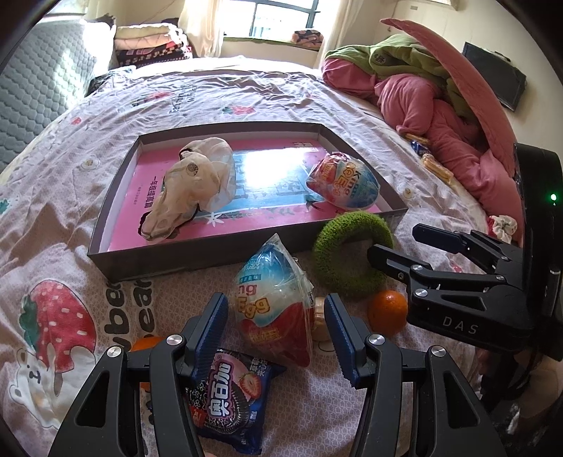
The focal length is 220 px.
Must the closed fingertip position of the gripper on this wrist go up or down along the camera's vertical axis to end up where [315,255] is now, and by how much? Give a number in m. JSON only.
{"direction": "up", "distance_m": 0.024}

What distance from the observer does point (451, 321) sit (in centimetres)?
8.0

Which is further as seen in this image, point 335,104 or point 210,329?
point 335,104

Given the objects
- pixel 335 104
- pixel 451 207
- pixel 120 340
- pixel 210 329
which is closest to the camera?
pixel 210 329

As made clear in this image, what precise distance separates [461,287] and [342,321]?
0.08 m

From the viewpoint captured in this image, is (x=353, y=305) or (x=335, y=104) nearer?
(x=353, y=305)

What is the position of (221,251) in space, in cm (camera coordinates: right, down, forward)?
(-4.2, 0.8, 15.7)

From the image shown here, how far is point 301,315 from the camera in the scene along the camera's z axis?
4.34 inches

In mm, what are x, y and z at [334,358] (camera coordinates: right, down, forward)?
(42, 87, 140)

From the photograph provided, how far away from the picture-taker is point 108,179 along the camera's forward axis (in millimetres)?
217

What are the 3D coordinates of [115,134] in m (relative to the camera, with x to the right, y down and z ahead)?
(-0.299, -0.197, 0.280)

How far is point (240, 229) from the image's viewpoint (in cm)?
19.2

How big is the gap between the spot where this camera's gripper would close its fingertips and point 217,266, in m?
0.06

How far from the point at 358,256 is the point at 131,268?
199 millimetres

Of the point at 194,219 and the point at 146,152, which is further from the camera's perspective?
the point at 146,152

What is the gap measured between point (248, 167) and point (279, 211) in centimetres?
8.7

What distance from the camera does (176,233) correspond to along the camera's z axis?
17.9 cm

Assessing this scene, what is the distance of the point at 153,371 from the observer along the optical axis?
54mm

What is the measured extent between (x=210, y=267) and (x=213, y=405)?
0.342 feet

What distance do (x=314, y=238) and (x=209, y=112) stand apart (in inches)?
14.68

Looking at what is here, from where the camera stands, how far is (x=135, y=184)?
0.715 ft

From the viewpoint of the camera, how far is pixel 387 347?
68mm

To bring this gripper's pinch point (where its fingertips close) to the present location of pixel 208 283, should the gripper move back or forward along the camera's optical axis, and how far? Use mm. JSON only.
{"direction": "forward", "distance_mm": 27}

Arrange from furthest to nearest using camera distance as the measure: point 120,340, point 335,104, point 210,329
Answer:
1. point 335,104
2. point 120,340
3. point 210,329

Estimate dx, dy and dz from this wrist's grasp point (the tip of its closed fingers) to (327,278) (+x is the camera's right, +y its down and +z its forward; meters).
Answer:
(0.037, -0.006, 0.029)

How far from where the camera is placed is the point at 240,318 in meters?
0.12

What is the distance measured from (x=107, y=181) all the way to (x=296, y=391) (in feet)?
1.02
